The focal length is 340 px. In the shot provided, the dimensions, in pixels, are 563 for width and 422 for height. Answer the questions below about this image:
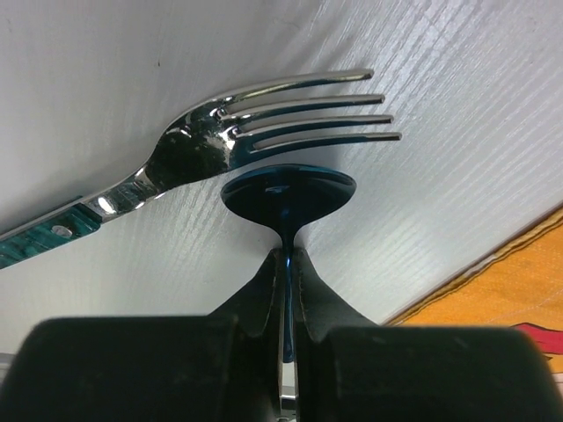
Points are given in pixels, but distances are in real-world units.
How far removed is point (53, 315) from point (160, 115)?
0.529ft

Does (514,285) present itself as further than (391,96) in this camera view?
Yes

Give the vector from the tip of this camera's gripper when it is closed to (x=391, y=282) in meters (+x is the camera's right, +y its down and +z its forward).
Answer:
(0.049, 0.015, 0.014)

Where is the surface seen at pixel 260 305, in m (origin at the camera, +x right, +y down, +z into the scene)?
(-0.006, 0.023, 0.084)

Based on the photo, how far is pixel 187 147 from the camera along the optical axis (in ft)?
0.321

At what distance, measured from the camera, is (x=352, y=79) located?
8.7 cm

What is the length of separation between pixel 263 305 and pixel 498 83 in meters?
0.083

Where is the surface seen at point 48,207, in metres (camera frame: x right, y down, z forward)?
(-0.086, -0.002, 0.123)

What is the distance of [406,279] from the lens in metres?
0.161

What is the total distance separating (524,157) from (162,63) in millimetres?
109

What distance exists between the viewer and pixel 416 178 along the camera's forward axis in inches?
4.44

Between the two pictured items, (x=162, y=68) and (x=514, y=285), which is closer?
(x=162, y=68)

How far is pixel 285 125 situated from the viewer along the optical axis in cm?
9.6

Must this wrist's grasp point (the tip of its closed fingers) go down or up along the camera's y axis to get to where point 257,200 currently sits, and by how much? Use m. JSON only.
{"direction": "up", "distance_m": 0.023}

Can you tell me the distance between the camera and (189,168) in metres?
0.103

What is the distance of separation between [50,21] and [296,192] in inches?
2.98

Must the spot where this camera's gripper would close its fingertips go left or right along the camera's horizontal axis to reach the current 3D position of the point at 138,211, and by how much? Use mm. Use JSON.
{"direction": "left", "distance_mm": 55}

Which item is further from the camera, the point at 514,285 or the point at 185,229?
the point at 514,285

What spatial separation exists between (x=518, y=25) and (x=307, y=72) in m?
0.049

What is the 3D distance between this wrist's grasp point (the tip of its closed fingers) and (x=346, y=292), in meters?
0.042

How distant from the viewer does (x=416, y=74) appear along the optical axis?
0.282ft

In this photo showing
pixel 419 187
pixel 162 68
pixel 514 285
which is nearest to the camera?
pixel 162 68

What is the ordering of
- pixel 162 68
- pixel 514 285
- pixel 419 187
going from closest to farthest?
pixel 162 68
pixel 419 187
pixel 514 285

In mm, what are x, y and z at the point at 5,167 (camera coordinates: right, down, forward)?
(-90, -14, 109)

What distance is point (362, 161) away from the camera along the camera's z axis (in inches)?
4.23

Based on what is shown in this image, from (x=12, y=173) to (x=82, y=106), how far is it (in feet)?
0.136

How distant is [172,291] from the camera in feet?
0.559
